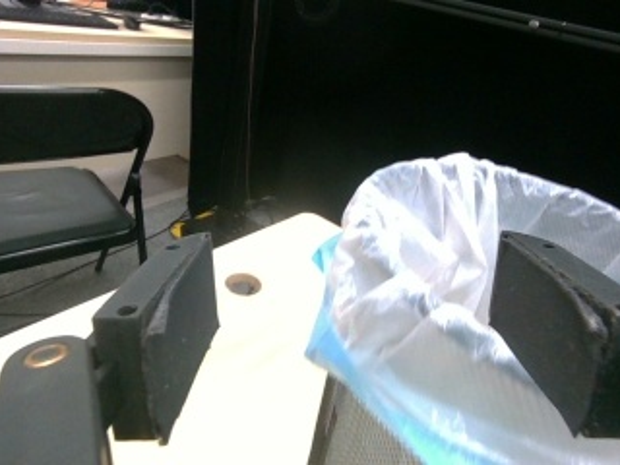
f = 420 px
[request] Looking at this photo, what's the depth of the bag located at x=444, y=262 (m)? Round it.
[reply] 0.33 m or so.
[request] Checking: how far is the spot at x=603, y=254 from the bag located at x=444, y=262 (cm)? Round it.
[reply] That's roughly 12 cm.
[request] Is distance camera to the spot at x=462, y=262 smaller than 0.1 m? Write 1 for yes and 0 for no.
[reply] 0
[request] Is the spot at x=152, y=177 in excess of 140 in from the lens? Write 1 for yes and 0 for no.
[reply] 0
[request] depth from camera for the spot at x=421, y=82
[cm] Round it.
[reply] The depth is 134 cm.
